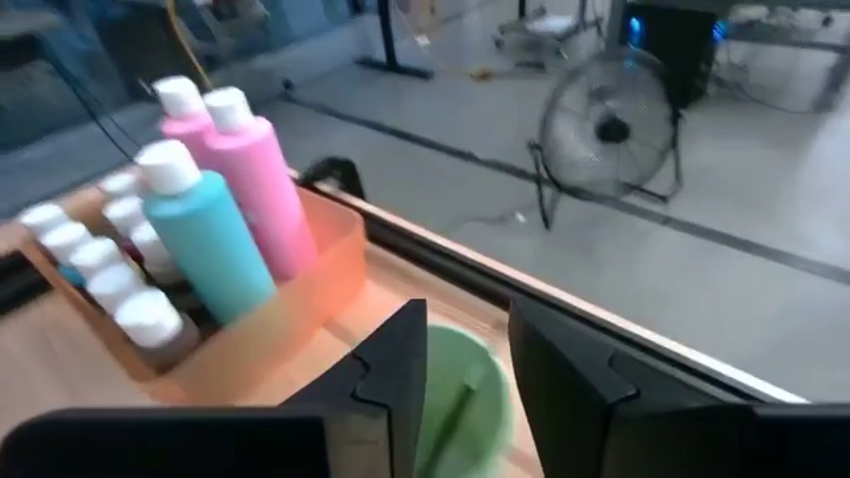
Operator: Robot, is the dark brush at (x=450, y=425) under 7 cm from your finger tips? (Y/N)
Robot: N
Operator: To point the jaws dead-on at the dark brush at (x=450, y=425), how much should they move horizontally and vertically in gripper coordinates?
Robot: 0.1 cm to the left, 11.7 cm down
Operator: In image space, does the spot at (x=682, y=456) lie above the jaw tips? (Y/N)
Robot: N
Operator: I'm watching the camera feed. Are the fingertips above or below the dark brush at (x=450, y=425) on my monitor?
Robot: above
